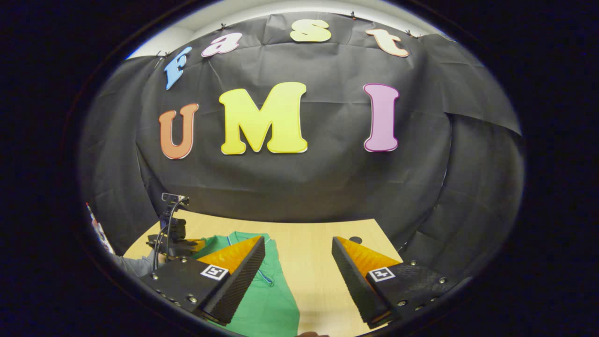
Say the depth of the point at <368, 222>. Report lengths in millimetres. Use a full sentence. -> The distance from the camera to the point at <368, 222> is 615 mm.
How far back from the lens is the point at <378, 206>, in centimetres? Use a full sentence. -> Along the camera's viewing axis, the point at <378, 206> is 61.1 cm out.
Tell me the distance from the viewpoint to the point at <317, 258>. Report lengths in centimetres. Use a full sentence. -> The point at <317, 258> appears at a camera distance of 43.8 cm.
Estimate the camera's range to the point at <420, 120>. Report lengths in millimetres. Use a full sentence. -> The depth of the point at <420, 120> is 468 mm.
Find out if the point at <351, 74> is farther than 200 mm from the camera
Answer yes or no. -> Yes
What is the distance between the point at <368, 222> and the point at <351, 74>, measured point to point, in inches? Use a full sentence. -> The distance separating the point at <368, 222> and the point at <351, 74> is roughly 29.2 in.
